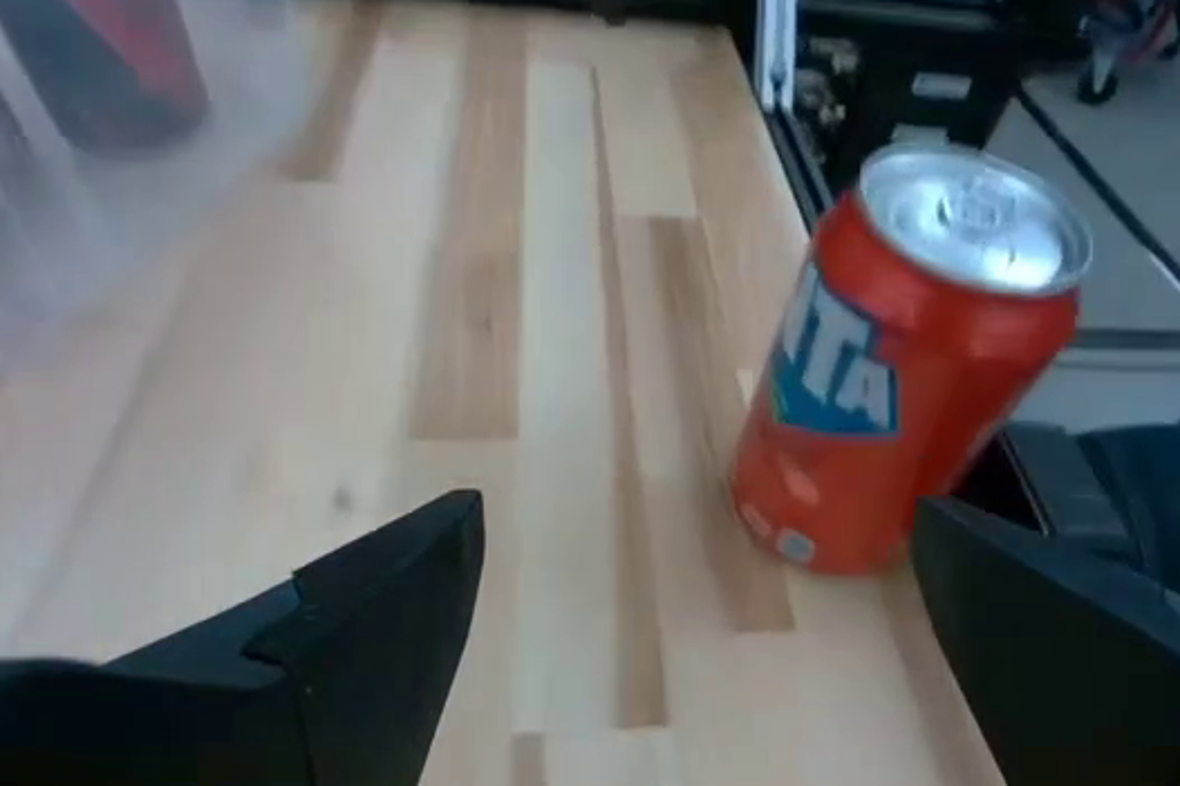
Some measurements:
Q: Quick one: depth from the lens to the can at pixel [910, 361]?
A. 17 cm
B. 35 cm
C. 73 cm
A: A. 17 cm
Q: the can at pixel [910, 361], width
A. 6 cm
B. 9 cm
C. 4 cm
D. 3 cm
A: A. 6 cm
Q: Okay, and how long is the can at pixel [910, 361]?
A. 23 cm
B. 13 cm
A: B. 13 cm
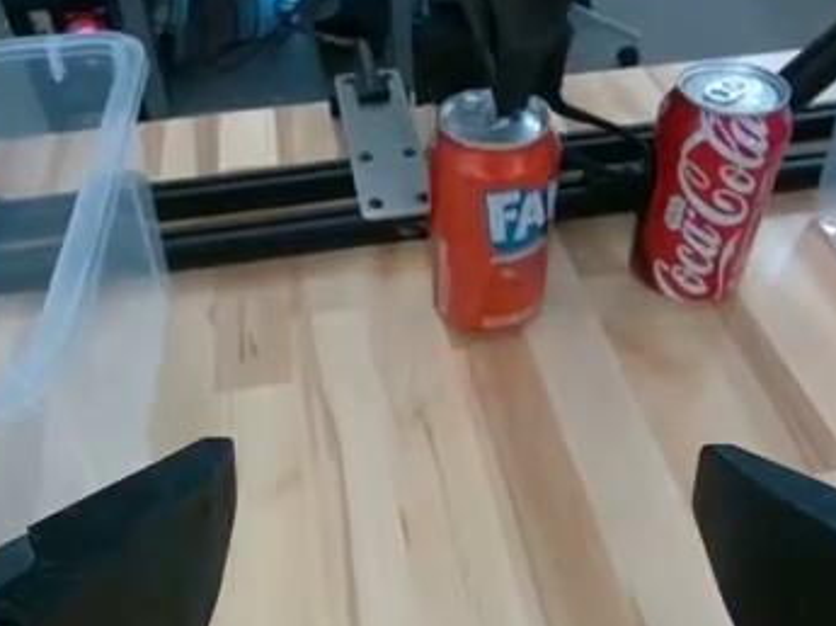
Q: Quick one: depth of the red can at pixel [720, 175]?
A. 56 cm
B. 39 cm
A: B. 39 cm
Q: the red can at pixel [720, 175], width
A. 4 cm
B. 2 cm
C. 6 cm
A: C. 6 cm
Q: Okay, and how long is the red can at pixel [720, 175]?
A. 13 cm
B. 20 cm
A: A. 13 cm
